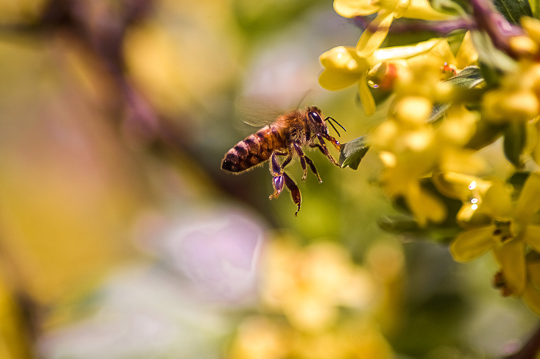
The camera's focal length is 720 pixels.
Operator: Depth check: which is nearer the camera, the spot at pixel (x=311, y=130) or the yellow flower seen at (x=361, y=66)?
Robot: The yellow flower seen at (x=361, y=66).
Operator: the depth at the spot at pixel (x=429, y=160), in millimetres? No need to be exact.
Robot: About 64 mm.
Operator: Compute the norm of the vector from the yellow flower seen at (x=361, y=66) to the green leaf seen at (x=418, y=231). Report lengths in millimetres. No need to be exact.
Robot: About 22 mm.
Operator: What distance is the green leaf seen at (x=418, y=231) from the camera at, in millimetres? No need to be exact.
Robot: About 84 mm.
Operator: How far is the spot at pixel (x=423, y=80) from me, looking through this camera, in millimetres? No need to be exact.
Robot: About 66 mm.
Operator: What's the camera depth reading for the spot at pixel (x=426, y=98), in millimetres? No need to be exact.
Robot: About 66 mm.
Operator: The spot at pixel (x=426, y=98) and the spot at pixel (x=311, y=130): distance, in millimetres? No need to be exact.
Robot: About 37 mm.
